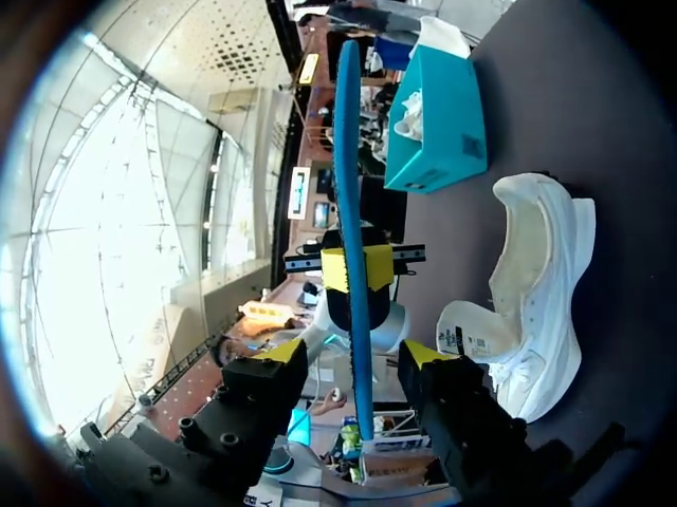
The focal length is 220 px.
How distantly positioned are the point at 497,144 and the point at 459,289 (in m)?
0.315

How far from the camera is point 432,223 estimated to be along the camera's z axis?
63.9 centimetres

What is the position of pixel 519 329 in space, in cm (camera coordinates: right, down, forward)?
(16.1, 6.7, 16.4)

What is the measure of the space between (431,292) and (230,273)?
6.875 meters

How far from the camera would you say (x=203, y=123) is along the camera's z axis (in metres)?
4.075

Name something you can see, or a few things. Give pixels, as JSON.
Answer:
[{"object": "insole", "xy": [348, 190]}]

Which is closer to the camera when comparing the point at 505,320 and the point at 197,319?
the point at 505,320

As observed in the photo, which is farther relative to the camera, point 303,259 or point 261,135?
point 261,135

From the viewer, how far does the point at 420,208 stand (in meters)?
0.750

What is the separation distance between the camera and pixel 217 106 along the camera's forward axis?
413.9 centimetres

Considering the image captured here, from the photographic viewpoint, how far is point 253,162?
5850mm

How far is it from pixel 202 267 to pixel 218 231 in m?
1.158

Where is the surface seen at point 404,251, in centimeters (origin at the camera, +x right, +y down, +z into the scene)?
(4.9, -0.8, 21.0)

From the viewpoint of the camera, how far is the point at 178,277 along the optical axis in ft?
13.618

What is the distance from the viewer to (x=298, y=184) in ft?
22.309

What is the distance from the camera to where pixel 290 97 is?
18.632ft

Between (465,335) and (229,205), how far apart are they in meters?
6.984

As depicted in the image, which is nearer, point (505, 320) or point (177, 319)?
point (505, 320)
